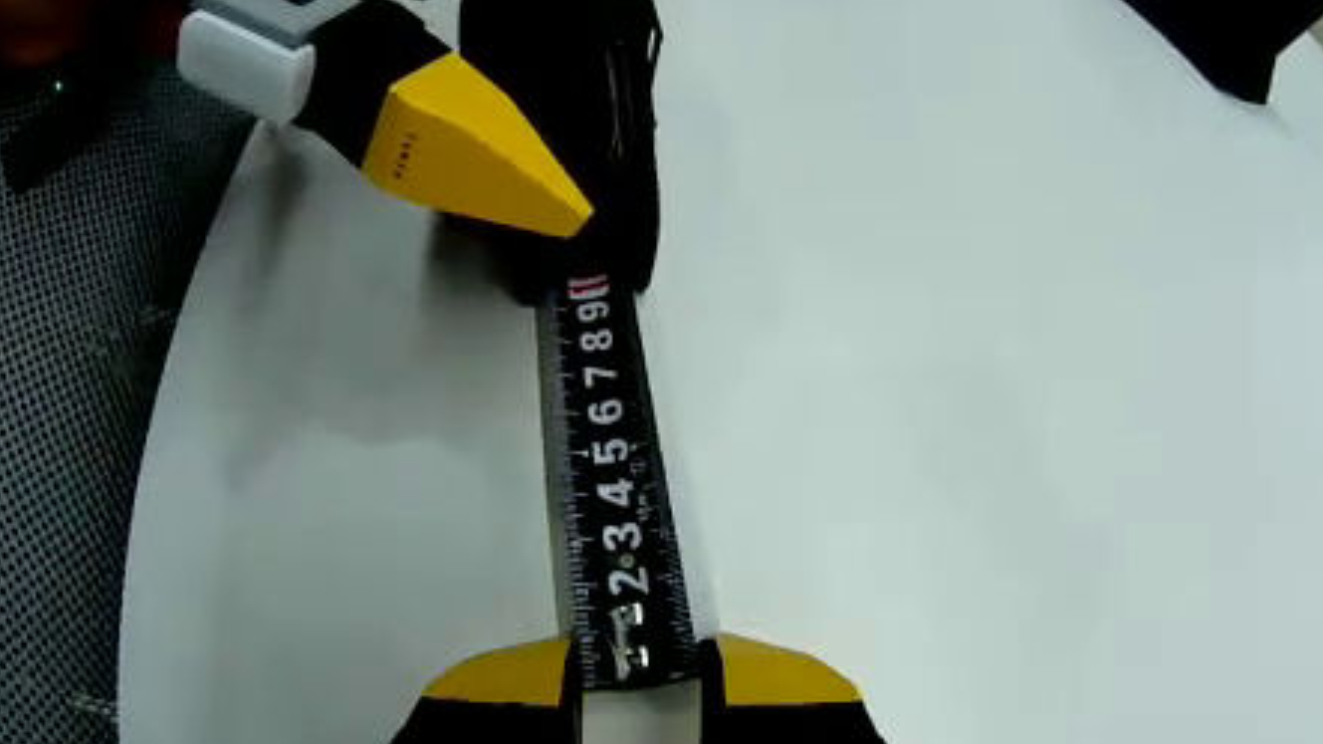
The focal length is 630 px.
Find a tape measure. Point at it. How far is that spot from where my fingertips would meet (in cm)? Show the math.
Where the fingertips would meet: at (663, 612), depth: about 12.5 cm
Tape measure: at (631, 625), depth: about 10.8 cm
Ahead = object depth - fingertip depth = 10.8 - 12.5 = -1.7 cm
Right of the fingertips: about -0.6 cm
Down from the fingertips: about -0.5 cm
Total distance = sqrt(ahead^2 + right^2 + down^2) = sqrt((-1.7)^2 + (-0.6)^2 + (-0.5)^2) = 1.9 cm
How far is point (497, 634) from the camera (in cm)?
12.8
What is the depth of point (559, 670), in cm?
8.8
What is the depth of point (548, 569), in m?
0.136
